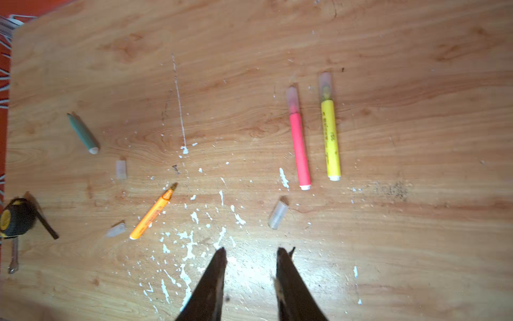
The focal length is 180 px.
> Taking the top-left corner as the origin, which would have the maximum y pixel coordinate, the orange pen at (154, 212) or the yellow pen at (325, 79)?
the orange pen
> To drag the orange pen at (154, 212) away from the centre of the photo, which way should it be pulled, left or right?
left
> For someone opposite the camera, to bring the yellow pen at (325, 79) closer to the orange pen at (154, 212), should I say move it to your left or right?
right
> If the pink pen at (296, 126) were reflected across the gripper in the camera view, which side of the gripper would it end up on, left or right?
left
> If this image loads line by line from the bottom up, which of the pink pen at (296, 126) or the orange pen at (154, 212) appears on screen first?
the orange pen
> To line up the gripper with the yellow pen at (325, 79), which way, left or right, should the yellow pen at (325, 79) be moved in the camera's view?
left
